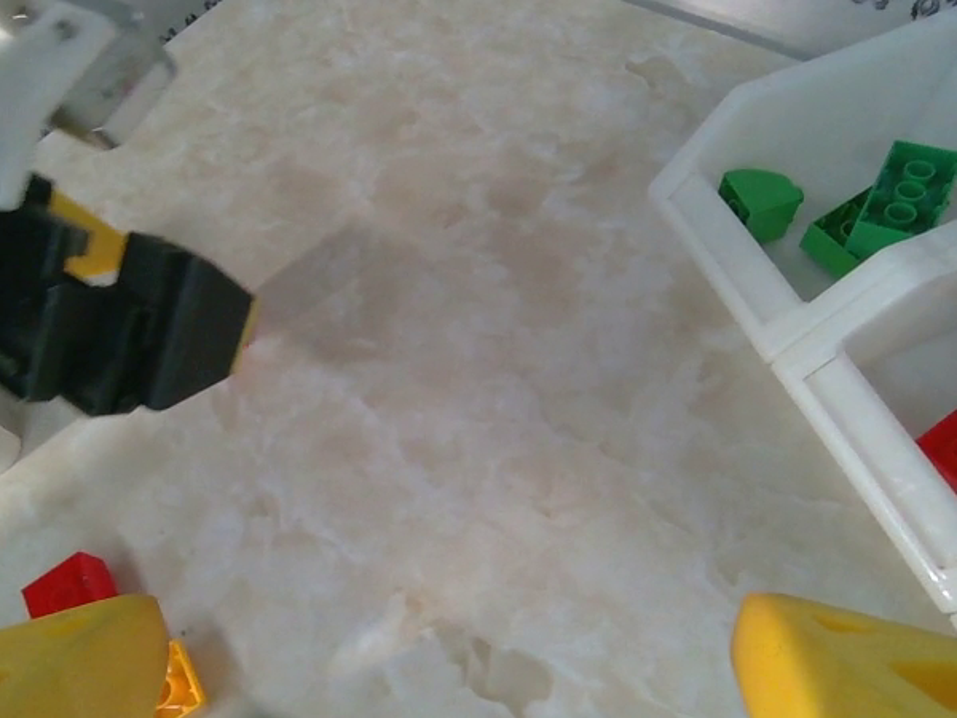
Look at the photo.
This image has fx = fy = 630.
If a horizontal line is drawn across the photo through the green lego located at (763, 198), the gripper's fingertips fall below it.
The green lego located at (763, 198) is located 12.6 in from the end effector's fingertips.
